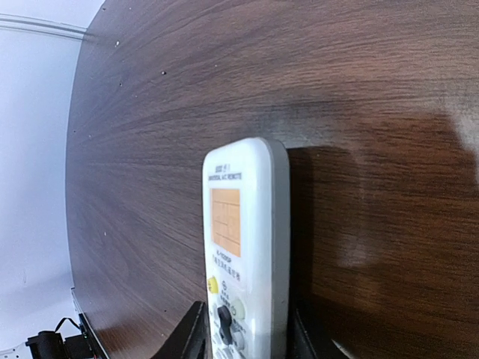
* **TCP aim correction toward the slim white rectangular remote control at (245, 172) (m):** 0.00 left; 0.06 up
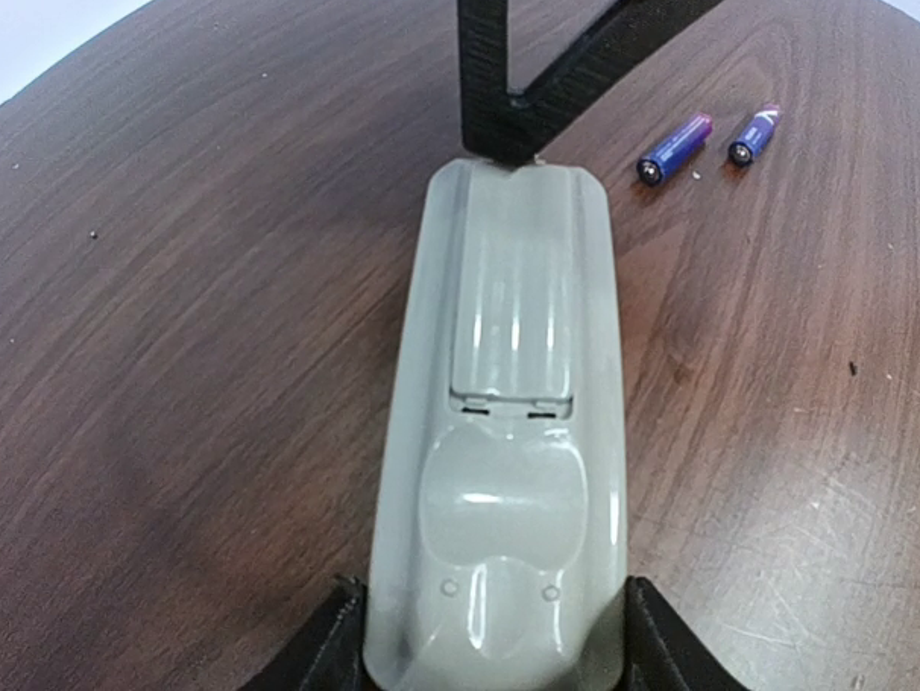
* **TCP aim correction toward the battery at (676, 151) (m):** 0.06 right; 0.08 up
